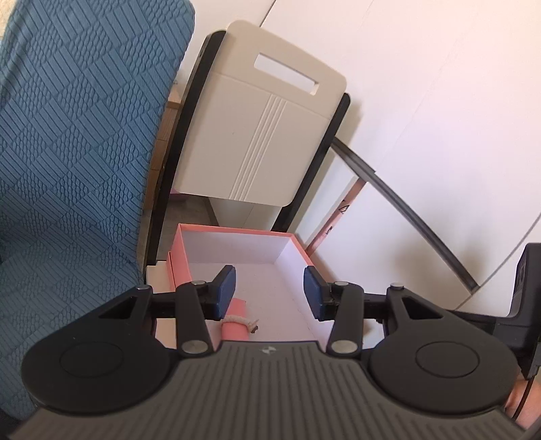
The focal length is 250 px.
Of the spot at x=62, y=165 and the spot at x=376, y=241, the shallower in depth is the spot at x=62, y=165.
The distance between the lens and the spot at x=276, y=195 is 617 mm.
Seen from the camera, of the spot at x=468, y=103 and the spot at x=356, y=63 the further one is the spot at x=356, y=63.
From the spot at x=376, y=241 to the spot at x=62, y=165 it is 695 mm.
Taking depth into account, the spot at x=468, y=103 and the spot at x=468, y=310 are 444 mm apart.
Measured from the camera, the spot at x=454, y=93 is 421 mm away.
Measured in 3D, the distance from the spot at x=356, y=63 to the spot at x=276, y=195 is 467 mm.
The estimated depth of the spot at x=468, y=310 from the camera is 392 mm.
